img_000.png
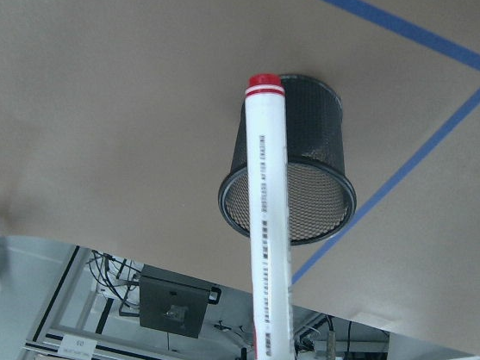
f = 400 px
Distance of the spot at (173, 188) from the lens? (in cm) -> 43.3 centimeters
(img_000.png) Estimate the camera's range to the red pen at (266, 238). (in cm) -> 13.8 centimeters
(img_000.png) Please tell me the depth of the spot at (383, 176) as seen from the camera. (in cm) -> 38.0 centimeters
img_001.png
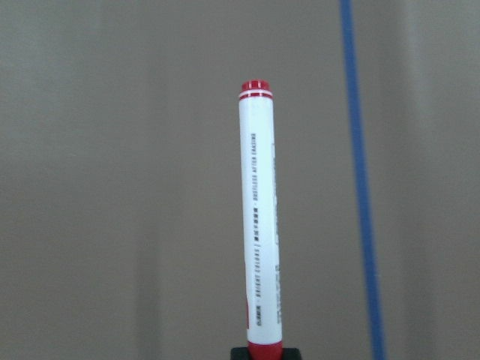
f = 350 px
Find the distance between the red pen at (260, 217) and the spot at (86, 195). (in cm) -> 22.7 centimeters
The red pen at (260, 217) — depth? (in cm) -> 13.8 centimeters
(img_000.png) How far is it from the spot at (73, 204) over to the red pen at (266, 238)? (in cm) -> 39.7 centimeters
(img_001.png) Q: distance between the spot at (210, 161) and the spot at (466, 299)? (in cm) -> 23.5 centimeters
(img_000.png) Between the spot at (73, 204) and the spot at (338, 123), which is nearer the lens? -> The spot at (338, 123)
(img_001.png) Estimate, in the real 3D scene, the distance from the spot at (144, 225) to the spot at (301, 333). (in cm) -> 15.9 centimeters
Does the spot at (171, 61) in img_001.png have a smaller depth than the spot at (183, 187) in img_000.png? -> Yes
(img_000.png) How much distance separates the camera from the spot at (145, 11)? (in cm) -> 29.2 centimeters
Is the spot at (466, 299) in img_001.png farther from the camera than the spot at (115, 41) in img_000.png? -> No
